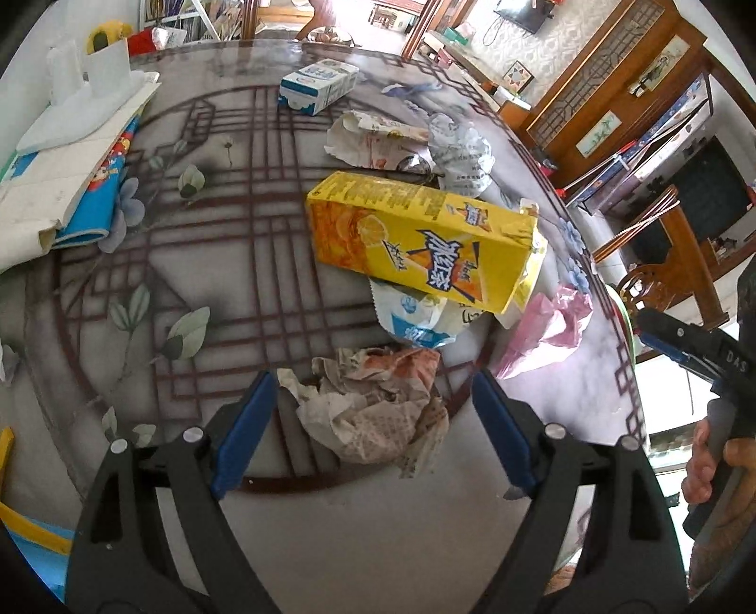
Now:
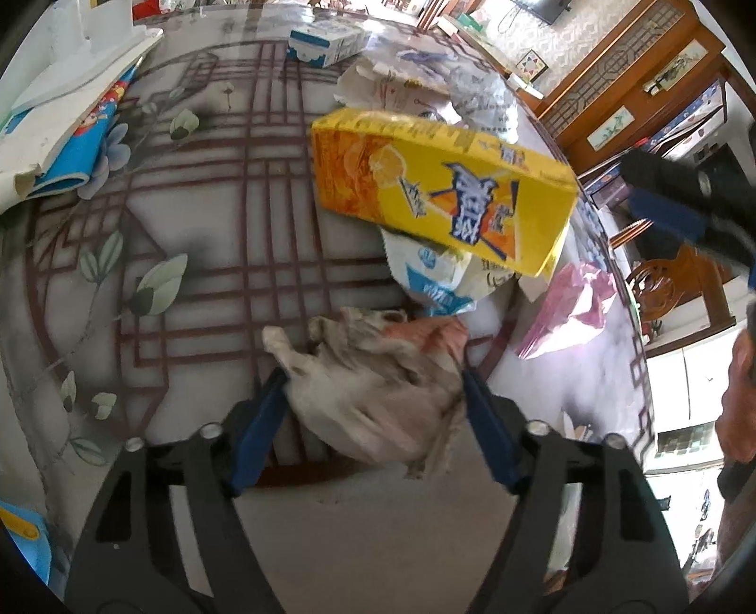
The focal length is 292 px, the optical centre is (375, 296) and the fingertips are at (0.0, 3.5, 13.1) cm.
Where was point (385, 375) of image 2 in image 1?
[371, 397]
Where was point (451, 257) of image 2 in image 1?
[429, 302]
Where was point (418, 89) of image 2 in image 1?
[400, 139]
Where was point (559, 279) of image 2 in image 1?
[530, 309]
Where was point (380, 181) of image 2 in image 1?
[366, 242]
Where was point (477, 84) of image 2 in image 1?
[453, 133]
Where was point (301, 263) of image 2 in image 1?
[305, 311]
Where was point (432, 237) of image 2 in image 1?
[412, 286]
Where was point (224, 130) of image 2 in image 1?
[228, 187]
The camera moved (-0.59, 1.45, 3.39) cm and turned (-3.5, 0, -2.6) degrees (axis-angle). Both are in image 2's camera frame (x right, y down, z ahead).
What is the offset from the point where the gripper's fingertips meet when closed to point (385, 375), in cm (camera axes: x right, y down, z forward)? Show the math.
Match in image 1: (371, 397)
Lens distortion: too large to triangulate
Depth ~ 11.0 cm
Right of the camera = (x - centre x) * depth / focal length = (385 - 375) * 11.0 / 292 = 0.4 cm
Down from the camera = (y - centre y) * depth / focal length = (375 - 296) * 11.0 / 292 = 3.0 cm
From the fingertips = (right, down, depth) - fingertips = (0.4, 3.0, 11.0) - (0.0, 3.5, 13.1) = (0.4, -0.5, -2.1) cm
Would the fingertips close on that exact spot? yes
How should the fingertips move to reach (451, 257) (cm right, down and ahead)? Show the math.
Match in image 1: (429, 302)
Lens distortion: small
Corrected for the turn = (429, 302) rotated by (3.5, 0, 2.6) degrees = (429, 287)
Shift in y = 287 - 257 = 30 px
Pixels from centre = 287 - 296 = -9 px
Depth = (focal length * move down - pixels from centre * move ahead) / shift = (292 * 1.45 - (-9) * 3.39) / 30 = (423.4 - (-30.51)) / 30 = 453.91 / 30 = 15.1 cm
Right of the camera = (x - centre x) * depth / focal length = (451 - 375) * 15.1 / 292 = 3.9 cm
Down from the camera = (y - centre y) * depth / focal length = (257 - 296) * 15.1 / 292 = -2.0 cm
From the fingertips = (right, down, depth) - fingertips = (3.9, -2.0, 15.1) - (0.0, 3.5, 13.1) = (3.9, -5.5, 2.0) cm
Would the fingertips close on that exact spot? no
